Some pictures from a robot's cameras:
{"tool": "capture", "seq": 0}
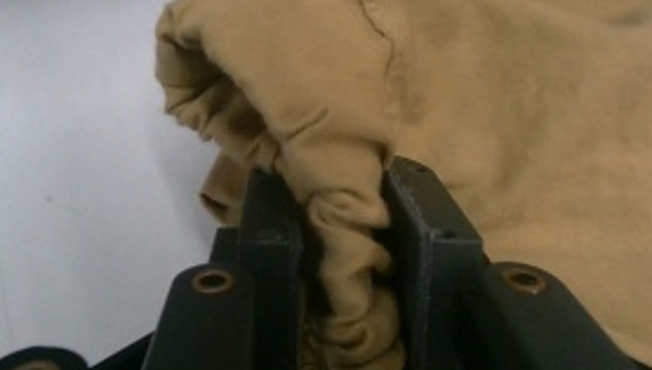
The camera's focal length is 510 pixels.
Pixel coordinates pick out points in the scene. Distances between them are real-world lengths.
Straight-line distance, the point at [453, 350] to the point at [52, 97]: 12.0 cm.
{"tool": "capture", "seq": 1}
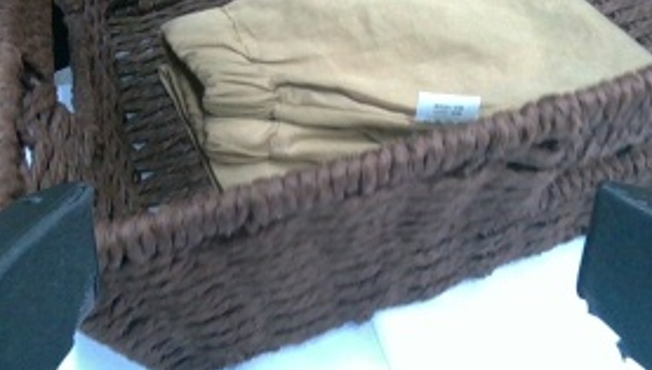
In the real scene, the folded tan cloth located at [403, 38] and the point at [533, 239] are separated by 12.9 cm, point to point.
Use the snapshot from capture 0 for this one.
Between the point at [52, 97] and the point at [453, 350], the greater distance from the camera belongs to the point at [52, 97].
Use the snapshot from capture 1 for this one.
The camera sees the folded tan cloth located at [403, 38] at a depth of 27.7 cm.
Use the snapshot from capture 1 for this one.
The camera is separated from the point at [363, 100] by 24.0 cm.
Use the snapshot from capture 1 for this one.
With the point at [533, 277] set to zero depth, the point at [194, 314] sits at -5.5 cm.
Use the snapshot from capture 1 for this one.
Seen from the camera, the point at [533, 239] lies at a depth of 20.6 cm.
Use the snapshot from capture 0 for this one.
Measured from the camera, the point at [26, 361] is 5.9 cm away.
